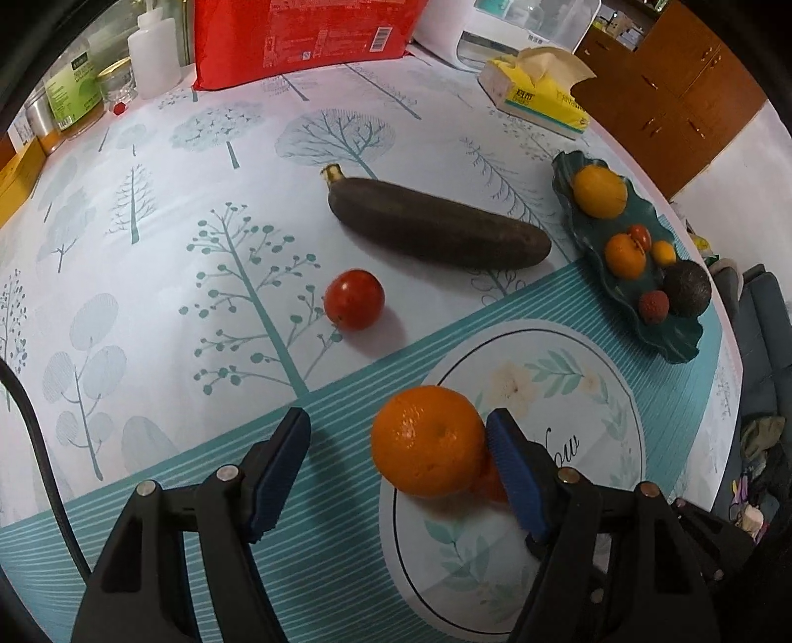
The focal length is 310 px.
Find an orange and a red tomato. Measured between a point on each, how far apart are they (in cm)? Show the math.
Orange: pixel (427, 432), depth ≈ 10.0 cm
Red tomato: pixel (353, 296), depth ≈ 12.5 cm
Difference in the image plane ≈ 5.7 cm
Depth difference = 12.5 - 10.0 = 2.5 cm
Straight-line distance = sqrt(difference in the image plane^2 + depth difference^2) = sqrt(5.7^2 + 2.5^2) = 6.2 cm
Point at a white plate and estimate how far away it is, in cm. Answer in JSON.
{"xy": [458, 559], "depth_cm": 11.4}
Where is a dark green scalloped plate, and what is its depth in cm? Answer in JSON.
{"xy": [595, 233], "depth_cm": 21.5}
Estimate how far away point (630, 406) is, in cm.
16.9
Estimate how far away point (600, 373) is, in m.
0.170
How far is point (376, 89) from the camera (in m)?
0.234
